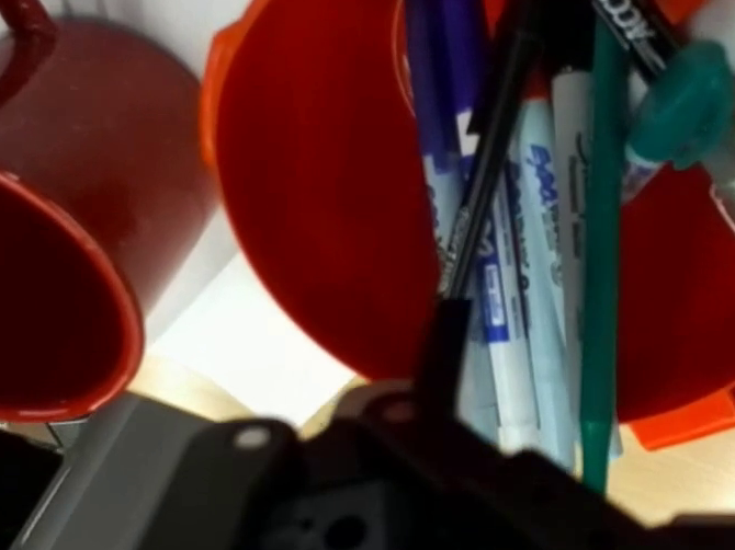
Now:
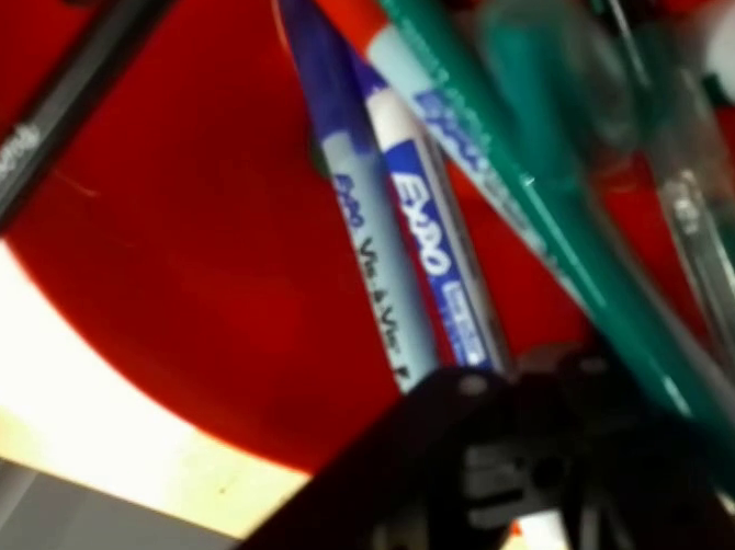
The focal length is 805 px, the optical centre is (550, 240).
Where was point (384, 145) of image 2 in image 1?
[464, 155]
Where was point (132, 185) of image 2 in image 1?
[282, 184]
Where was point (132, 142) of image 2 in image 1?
[282, 153]
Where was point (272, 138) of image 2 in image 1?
[374, 142]
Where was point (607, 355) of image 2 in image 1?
moved
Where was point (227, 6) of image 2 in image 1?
[342, 46]
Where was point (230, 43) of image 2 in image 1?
[344, 73]
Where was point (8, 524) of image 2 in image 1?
[109, 460]
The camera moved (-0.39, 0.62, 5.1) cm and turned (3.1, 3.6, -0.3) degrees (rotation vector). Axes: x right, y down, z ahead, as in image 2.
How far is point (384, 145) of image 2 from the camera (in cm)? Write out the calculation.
Same point in image 1: (464, 155)
Lens distortion: small
Corrected for the turn = (464, 155) rotated by (-3.1, -3.6, 0.3) degrees = (413, 198)
Disparity in y = 198 - 145 = 53 px
Pixels from centre = 198 - 240 = -42 px
Depth = (focal length * move down - pixels from centre * move ahead) / disparity = (805 * 0.62 - (-42) * 5.1) / 53 = (499.1 - (-214.2)) / 53 = 713.3 / 53 = 13.5 cm
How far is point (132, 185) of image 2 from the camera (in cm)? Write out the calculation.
Same point in image 1: (282, 184)
Lens distortion: small
Corrected for the turn = (282, 184) rotated by (-3.1, -3.6, 0.3) degrees = (225, 225)
Disparity in x = 225 - 132 = 93 px
Pixels from centre = 225 - 550 = -325 px
Depth = (focal length * move right - pixels from centre * move ahead) / disparity = (805 * (-0.39) - (-325) * 5.1) / 93 = (-313.95 - (-1657.5)) / 93 = 1343.55 / 93 = 14.4 cm
